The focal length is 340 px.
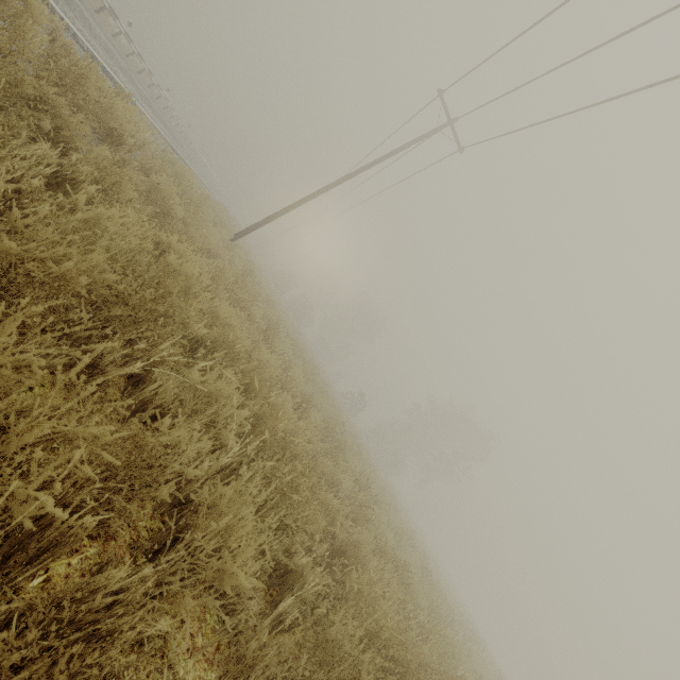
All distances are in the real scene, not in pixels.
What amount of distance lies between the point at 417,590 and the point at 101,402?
7572mm

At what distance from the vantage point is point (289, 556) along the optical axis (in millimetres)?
2869

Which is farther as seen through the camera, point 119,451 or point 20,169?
point 20,169

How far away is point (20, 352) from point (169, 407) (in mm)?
913

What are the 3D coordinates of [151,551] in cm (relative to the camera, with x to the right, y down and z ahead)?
(-102, 114, 183)

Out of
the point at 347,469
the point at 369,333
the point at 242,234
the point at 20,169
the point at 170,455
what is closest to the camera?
the point at 170,455

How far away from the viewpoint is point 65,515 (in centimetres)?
92

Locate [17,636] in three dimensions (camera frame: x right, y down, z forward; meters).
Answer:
(-0.92, 0.85, 0.97)

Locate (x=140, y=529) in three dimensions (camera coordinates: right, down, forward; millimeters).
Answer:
(-1118, 1064, 1908)

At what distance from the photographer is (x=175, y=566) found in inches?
64.3

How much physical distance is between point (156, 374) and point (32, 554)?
1212 mm

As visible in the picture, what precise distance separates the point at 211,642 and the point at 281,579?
105 cm

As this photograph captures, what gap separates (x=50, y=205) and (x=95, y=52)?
9272 millimetres

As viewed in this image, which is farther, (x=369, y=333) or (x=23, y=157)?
(x=369, y=333)

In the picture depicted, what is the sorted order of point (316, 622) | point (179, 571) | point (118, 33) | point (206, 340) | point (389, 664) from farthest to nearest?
point (118, 33), point (206, 340), point (316, 622), point (389, 664), point (179, 571)

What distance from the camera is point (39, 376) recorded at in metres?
0.94

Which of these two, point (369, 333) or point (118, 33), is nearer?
point (118, 33)

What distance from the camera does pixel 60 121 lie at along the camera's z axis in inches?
128
